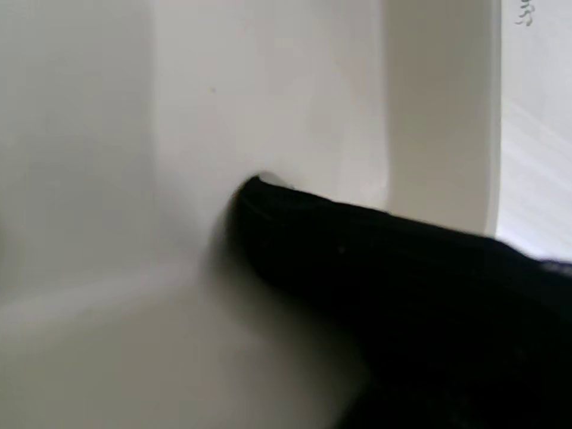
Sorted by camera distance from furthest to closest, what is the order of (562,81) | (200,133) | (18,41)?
(562,81) > (200,133) > (18,41)

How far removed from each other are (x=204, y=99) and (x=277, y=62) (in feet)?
0.11

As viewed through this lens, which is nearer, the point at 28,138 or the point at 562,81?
the point at 28,138

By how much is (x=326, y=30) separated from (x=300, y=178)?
0.06 meters

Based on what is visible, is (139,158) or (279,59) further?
(279,59)

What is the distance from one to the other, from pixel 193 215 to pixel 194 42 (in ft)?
0.18

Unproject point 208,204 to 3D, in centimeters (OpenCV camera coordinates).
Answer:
(-2.5, -0.3, 10.6)

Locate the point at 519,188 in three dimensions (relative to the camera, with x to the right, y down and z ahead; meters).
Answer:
(0.117, -0.013, 0.162)

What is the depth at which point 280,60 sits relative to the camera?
0.12 meters

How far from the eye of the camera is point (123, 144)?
0.301ft

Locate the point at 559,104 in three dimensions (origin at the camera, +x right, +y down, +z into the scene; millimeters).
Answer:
(160, -64, 190)

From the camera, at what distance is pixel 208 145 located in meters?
0.11

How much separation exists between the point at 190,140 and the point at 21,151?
0.04 meters

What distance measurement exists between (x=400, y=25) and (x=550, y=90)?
113mm

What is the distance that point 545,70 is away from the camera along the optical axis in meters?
0.20

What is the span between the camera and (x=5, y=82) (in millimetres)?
76

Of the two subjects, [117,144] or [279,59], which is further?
[279,59]

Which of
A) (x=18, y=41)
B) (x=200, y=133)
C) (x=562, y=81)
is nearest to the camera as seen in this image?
(x=18, y=41)

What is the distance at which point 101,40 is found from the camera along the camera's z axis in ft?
0.28

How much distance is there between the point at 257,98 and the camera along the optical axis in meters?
0.12

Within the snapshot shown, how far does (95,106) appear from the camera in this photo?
0.09m

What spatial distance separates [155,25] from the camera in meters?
0.10

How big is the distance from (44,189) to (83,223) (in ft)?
0.04
